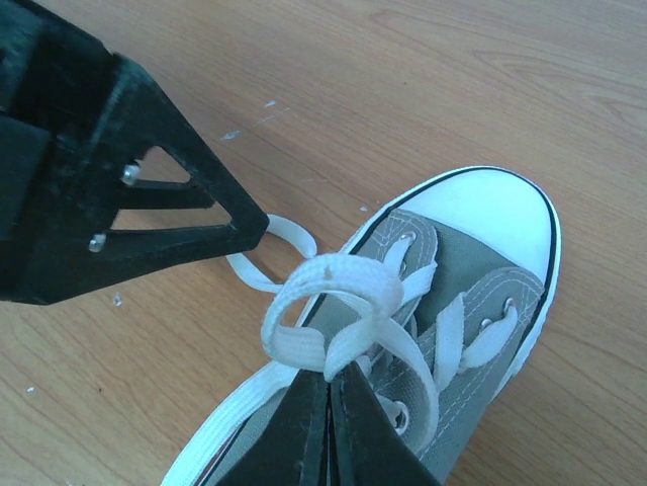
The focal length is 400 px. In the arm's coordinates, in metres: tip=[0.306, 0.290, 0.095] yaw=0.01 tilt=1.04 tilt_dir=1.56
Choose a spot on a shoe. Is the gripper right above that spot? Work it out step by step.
Shoe: at (437, 294)
Spot straight below the gripper: (328, 382)
Gap right in the picture ≈ 0.040 m
Gap up in the picture ≈ 0.040 m
Picture right, in the arm's axes = (cos(yaw), sin(yaw)) = (cos(0.01), sin(0.01)) = (1.000, 0.010)
Picture up, in the arm's axes = (-sin(yaw), cos(yaw)) = (-0.010, 1.000)
Move = gap right × picture right + gap up × picture up = 0.040 × (1.000, 0.010) + 0.040 × (-0.010, 1.000) = (0.040, 0.040) m
New position = tip + move = (0.306, 0.290) + (0.040, 0.040) = (0.346, 0.330) m
Length of the move = √(0.040² + 0.040²) = 0.057 m
Lined up (within 0.02 m)? 0.057 ≥ 0.02, so no
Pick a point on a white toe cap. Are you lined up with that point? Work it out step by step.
White toe cap: at (486, 203)
Spot straight below the gripper: (328, 382)
Gap right in the picture ≈ 0.069 m
Gap up in the picture ≈ 0.084 m
Picture right, in the arm's axes = (cos(yaw), sin(yaw)) = (cos(0.01), sin(0.01)) = (1.000, 0.010)
Picture up, in the arm's axes = (-sin(yaw), cos(yaw)) = (-0.010, 1.000)
Move = gap right × picture right + gap up × picture up = 0.069 × (1.000, 0.010) + 0.084 × (-0.010, 1.000) = (0.068, 0.085) m
New position = tip + move = (0.306, 0.290) + (0.068, 0.085) = (0.374, 0.375) m
Length of the move = √(0.068² + 0.085²) = 0.109 m
Lined up (within 0.02 m)? 0.109 ≥ 0.02, so no
